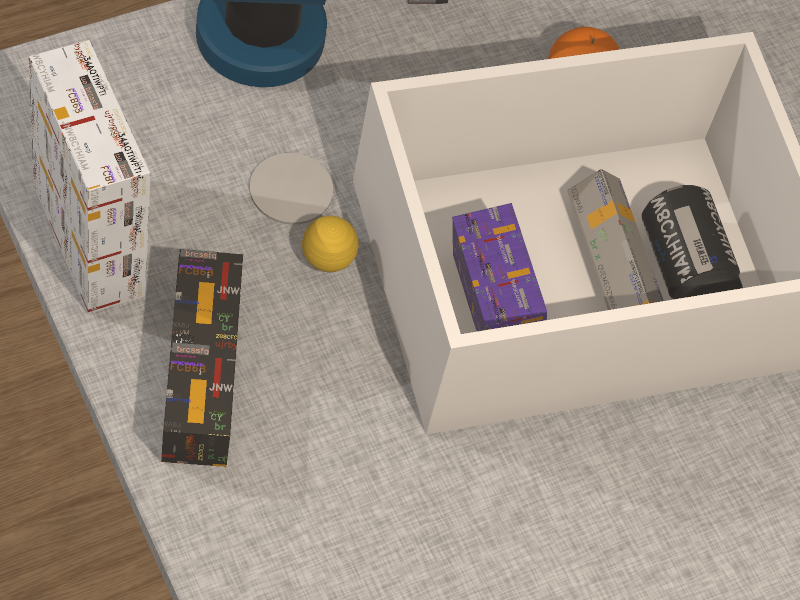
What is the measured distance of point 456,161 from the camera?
221.7 centimetres

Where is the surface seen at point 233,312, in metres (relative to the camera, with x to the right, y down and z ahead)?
(-0.159, 0.012, 2.049)

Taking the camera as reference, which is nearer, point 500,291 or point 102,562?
point 500,291

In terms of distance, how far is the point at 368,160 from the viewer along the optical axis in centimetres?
214.0

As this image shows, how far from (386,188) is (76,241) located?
0.30 meters

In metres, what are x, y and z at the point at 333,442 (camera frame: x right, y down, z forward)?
(-0.064, 0.137, 2.065)

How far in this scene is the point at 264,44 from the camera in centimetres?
224.8

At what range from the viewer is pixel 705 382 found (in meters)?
2.14

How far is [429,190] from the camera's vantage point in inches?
87.60

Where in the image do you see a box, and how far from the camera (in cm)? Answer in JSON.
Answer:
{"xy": [202, 358], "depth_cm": 202.0}

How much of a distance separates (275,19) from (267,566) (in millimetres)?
582

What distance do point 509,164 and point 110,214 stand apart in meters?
0.48

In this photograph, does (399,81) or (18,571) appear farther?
(18,571)

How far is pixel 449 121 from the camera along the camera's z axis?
214.9 centimetres

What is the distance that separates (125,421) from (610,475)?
47.1cm

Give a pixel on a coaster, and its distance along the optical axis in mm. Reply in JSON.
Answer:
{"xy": [291, 188], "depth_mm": 2204}

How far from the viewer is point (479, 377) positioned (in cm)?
200.3

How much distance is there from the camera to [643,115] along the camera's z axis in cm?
223.2

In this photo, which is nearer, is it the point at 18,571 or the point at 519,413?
the point at 519,413
